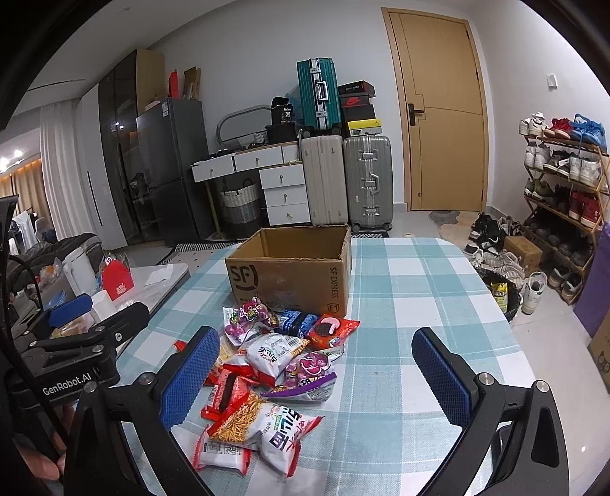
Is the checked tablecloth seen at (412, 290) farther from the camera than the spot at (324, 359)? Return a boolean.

true

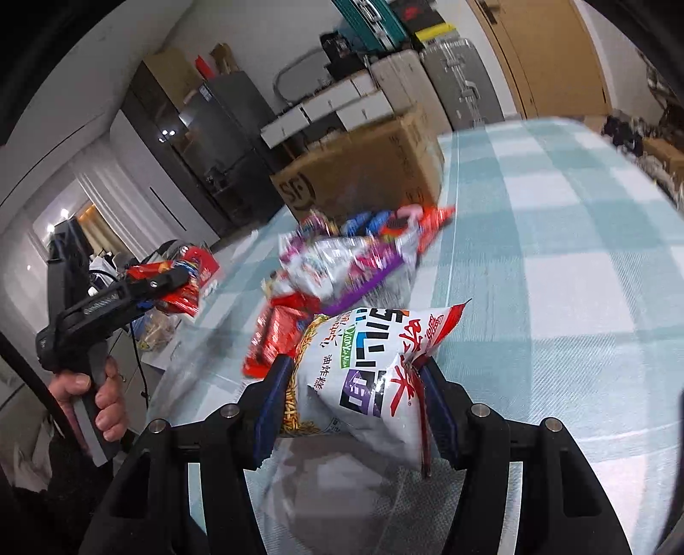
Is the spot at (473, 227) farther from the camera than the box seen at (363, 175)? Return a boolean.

false

